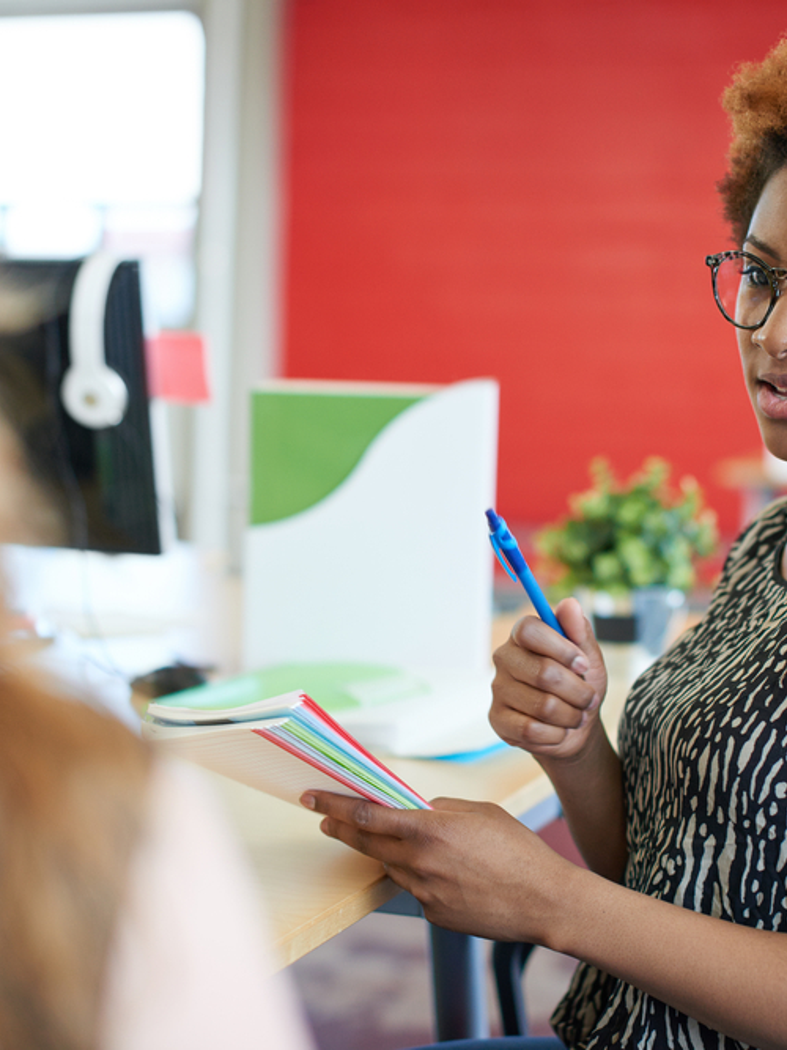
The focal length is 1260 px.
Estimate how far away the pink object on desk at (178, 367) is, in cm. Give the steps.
Edges: (182, 329), (182, 404)
Actual size ≈ 13.1 cm
Size in the image = 404 - 329 = 75 px
Distance = focal length · actual size / size in the image = 1260 · 13.1 / 75 = 220.1 cm
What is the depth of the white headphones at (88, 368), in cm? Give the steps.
Edges: (95, 255), (93, 429)
Actual size ≈ 21.3 cm
Size in the image = √((95 - 93)² + (429 - 255)²) = 174 px
Distance = focal length · actual size / size in the image = 1260 · 21.3 / 174 = 154.2 cm
